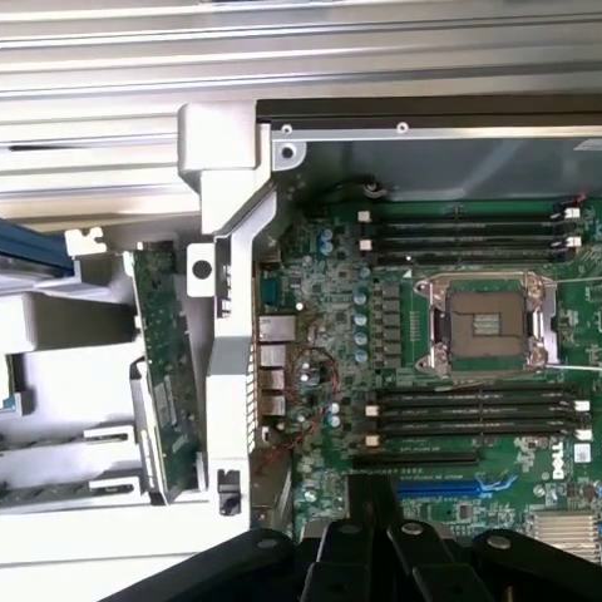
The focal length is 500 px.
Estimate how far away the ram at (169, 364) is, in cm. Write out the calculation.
Actual span ≈ 15.7 cm
Edges: (153, 248), (186, 488)
Apparent span = √((186 - 153)² + (488 - 248)²) = 242 px
Distance = focal length × actual span / apparent span = 500 × 15.7 / 242 = 32.4 cm
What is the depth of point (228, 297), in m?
0.226
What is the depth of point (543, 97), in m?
0.214
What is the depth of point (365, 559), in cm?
8.9
